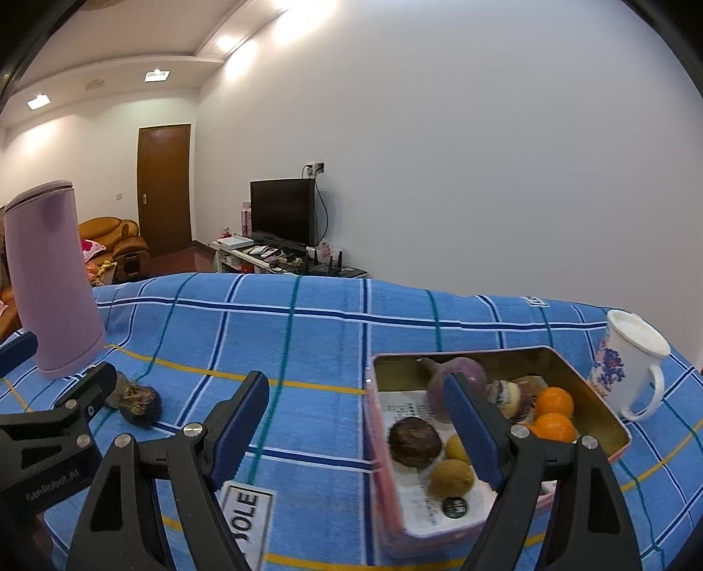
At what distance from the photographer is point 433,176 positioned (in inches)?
45.77

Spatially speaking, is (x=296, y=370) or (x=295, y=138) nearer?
(x=296, y=370)

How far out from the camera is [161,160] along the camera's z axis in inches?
112.89

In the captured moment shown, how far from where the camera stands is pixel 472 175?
1.033 m

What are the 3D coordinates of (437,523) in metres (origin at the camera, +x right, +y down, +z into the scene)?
(0.052, 0.138, 0.121)

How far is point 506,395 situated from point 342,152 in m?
1.631

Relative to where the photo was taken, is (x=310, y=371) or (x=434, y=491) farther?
(x=310, y=371)

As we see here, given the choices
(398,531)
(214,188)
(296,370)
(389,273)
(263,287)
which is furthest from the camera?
(214,188)

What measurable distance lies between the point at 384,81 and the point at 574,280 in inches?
54.93

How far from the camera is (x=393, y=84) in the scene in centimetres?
110.5

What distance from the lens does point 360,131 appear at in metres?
1.340

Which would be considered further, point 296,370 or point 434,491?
point 296,370

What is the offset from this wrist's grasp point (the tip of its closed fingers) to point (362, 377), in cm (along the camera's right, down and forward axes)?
(0.6, 3.5, 12.3)

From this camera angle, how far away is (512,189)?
0.934m

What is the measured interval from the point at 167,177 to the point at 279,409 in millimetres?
4458

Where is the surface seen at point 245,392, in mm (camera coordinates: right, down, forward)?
(-42, 34, 93)

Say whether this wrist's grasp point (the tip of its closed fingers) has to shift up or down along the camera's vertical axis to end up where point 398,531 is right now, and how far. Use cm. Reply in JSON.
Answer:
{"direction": "down", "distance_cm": 7.0}

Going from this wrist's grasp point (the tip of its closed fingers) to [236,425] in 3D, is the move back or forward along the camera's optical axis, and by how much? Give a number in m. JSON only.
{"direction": "back", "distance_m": 0.051}

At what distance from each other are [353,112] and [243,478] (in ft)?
5.678

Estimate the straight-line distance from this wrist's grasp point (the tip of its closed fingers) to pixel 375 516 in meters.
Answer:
0.098

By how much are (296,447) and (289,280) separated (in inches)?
7.54

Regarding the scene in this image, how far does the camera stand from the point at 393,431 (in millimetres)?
169

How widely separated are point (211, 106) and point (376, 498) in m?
4.165

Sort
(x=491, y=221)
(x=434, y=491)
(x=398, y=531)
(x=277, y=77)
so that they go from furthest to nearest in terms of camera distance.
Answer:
1. (x=277, y=77)
2. (x=491, y=221)
3. (x=434, y=491)
4. (x=398, y=531)

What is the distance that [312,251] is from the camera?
1.574m

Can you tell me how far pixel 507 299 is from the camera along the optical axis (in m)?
0.305

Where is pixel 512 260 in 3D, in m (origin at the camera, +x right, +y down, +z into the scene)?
(0.689, -0.185, 1.027)
